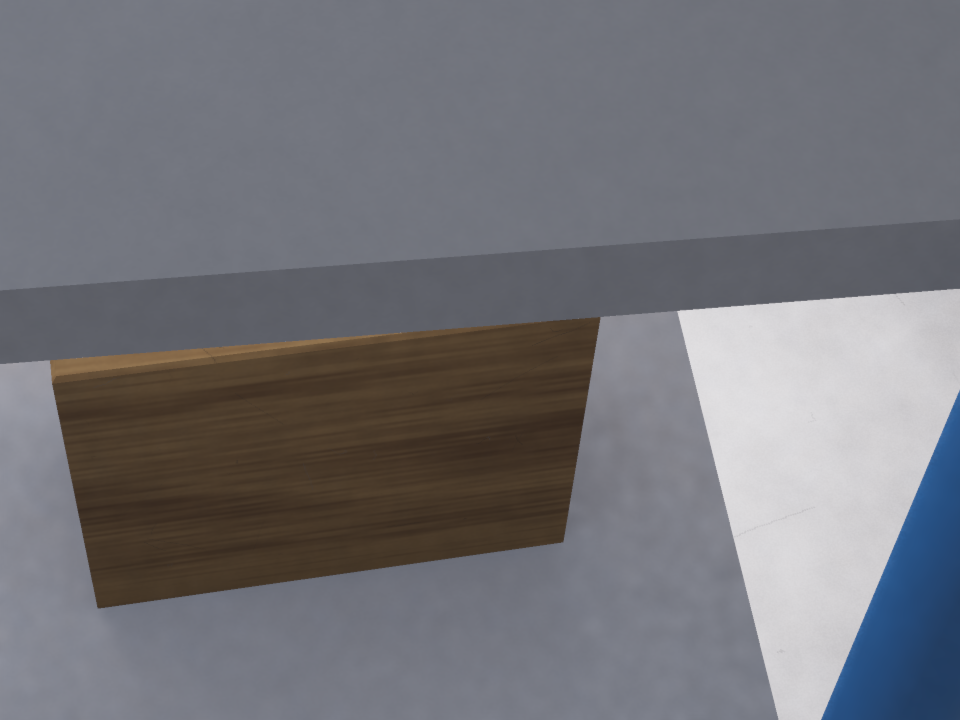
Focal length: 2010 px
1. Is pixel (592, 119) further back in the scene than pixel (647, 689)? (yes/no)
No.
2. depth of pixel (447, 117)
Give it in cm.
21.3
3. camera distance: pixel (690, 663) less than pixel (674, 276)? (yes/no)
No.
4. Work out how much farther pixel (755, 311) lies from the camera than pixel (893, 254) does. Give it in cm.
69.3
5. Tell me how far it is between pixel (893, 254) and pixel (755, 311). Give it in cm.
69.8
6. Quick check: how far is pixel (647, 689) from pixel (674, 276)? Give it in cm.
18.0
